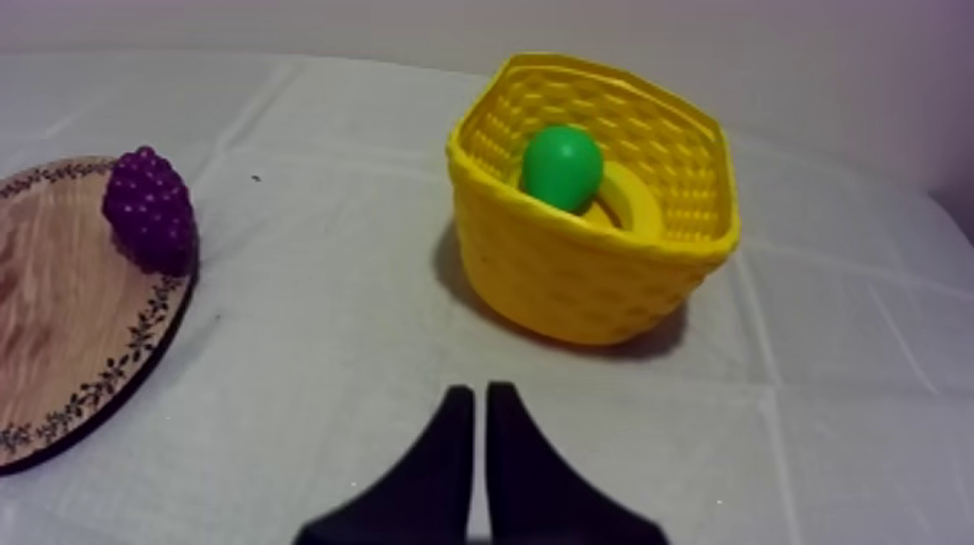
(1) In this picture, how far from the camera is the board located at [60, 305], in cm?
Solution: 29.2 centimetres
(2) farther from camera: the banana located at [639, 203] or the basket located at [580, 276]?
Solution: the banana
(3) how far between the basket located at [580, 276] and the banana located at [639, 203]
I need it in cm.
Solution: 15.5 centimetres
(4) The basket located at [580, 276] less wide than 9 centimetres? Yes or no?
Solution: no
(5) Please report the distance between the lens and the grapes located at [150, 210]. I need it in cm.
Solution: 30.1 centimetres
